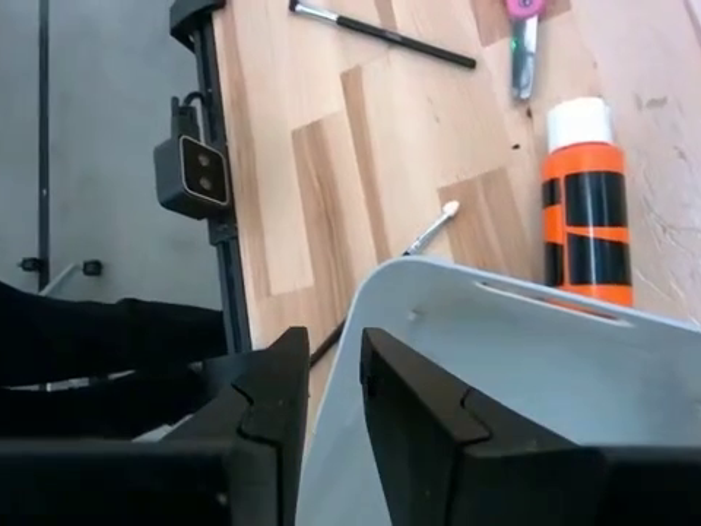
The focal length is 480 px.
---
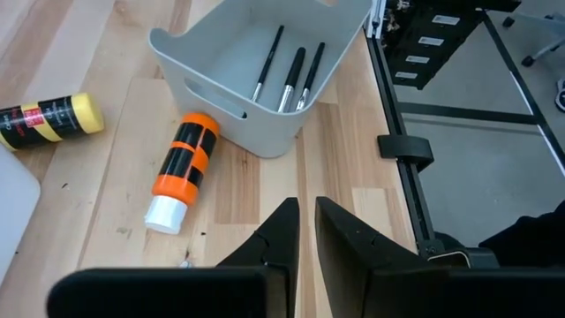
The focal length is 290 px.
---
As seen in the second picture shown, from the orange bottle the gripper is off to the right.
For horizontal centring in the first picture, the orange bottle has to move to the left.
